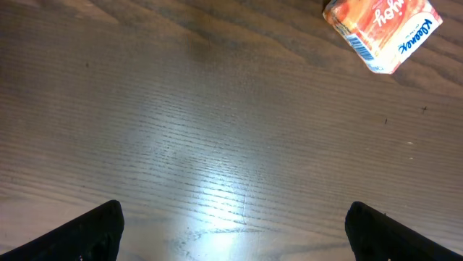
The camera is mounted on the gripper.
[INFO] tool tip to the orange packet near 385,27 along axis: 12.2 cm
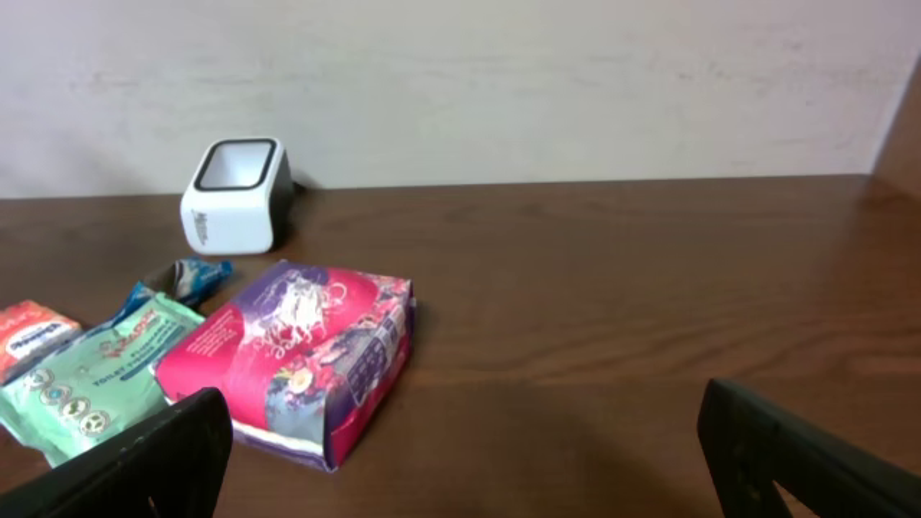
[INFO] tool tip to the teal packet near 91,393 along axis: 14.3 cm
